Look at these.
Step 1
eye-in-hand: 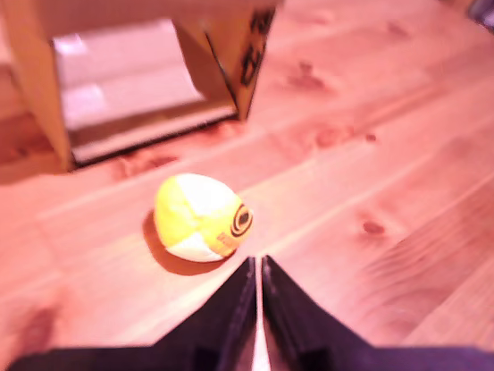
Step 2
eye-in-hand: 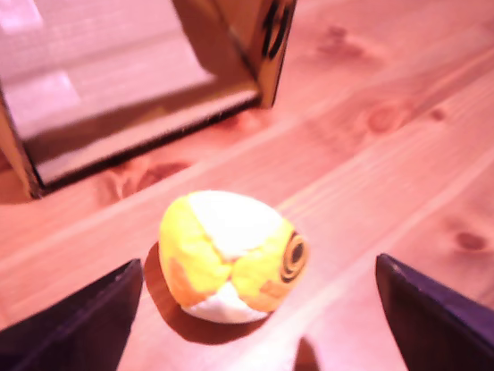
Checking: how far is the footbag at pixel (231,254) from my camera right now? Roughly 13.6 centimeters.
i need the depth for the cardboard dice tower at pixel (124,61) Roughly 22.2 centimeters.
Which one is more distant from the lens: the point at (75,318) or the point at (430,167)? The point at (430,167).
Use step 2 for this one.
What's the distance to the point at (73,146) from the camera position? Roughly 20.5 centimeters.
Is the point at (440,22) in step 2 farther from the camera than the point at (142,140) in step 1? Yes.
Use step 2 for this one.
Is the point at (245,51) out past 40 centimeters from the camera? No.
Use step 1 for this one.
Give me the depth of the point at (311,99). Roughly 38.3 centimeters.
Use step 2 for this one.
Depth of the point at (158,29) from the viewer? Roughly 23.3 centimeters.
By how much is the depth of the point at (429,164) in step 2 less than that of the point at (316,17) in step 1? 23.9 centimeters.
